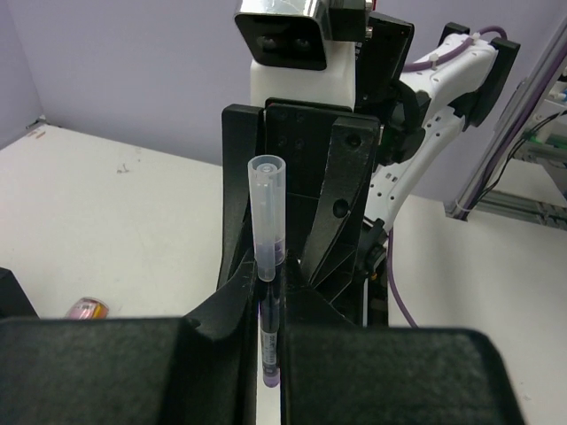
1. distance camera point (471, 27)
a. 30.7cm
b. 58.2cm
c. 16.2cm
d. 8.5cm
b. 58.2cm
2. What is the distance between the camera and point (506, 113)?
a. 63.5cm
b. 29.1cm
a. 63.5cm
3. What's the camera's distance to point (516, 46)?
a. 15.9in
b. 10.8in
a. 15.9in
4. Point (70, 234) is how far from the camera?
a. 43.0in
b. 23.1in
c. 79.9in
b. 23.1in
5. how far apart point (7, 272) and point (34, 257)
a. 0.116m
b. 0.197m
b. 0.197m
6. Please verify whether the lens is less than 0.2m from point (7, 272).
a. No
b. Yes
a. No
